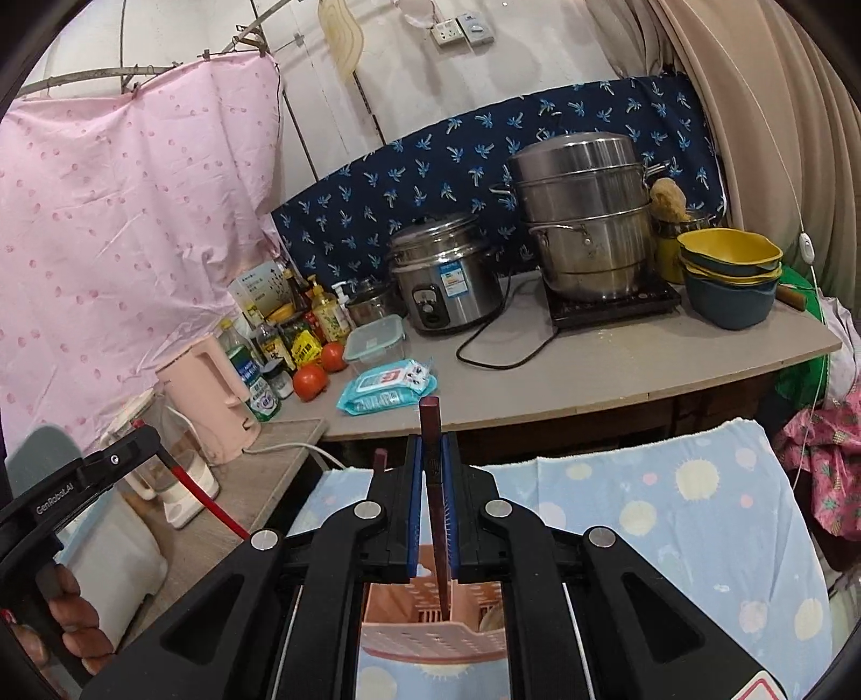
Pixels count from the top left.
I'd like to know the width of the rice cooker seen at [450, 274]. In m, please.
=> 0.232 m.
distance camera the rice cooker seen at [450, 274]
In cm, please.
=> 71.0 cm.
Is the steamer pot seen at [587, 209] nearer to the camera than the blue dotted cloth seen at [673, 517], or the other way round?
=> The blue dotted cloth.
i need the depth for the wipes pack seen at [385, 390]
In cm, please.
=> 60.1 cm.
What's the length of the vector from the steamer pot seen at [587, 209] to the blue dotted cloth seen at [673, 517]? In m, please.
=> 0.489 m.
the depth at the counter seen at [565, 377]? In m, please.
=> 0.512 m.
